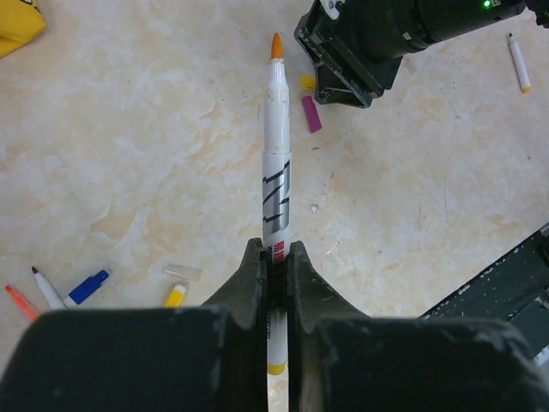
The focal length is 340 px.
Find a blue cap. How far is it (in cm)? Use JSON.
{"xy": [88, 286], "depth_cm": 29.3}
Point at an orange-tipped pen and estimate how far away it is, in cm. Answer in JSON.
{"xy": [276, 146], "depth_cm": 10.8}
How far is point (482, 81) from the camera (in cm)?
44.7
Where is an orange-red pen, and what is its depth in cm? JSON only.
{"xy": [17, 300], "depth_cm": 28.4}
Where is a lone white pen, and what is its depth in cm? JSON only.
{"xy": [518, 63], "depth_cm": 46.1}
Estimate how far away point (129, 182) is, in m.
0.324
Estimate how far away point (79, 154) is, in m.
0.317
